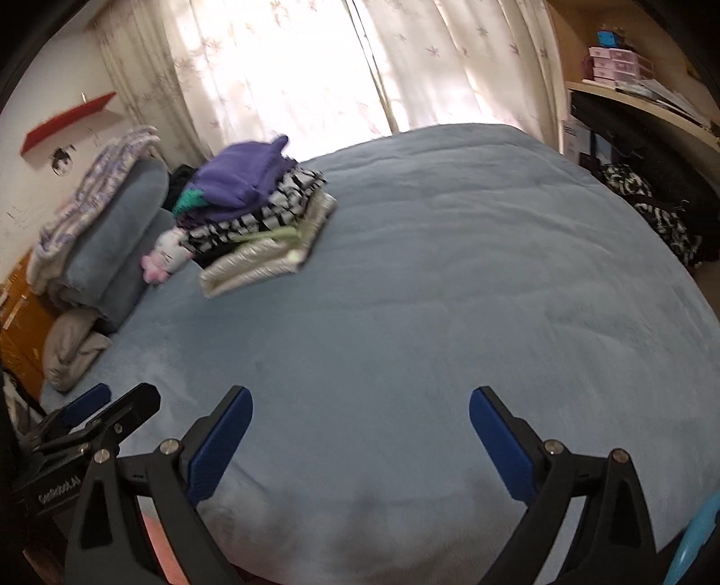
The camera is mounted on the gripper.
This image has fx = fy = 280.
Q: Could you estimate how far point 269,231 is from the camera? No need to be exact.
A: 50 cm
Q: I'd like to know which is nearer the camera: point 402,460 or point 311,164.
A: point 402,460
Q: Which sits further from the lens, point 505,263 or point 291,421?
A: point 505,263
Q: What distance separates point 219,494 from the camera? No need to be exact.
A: 25 cm
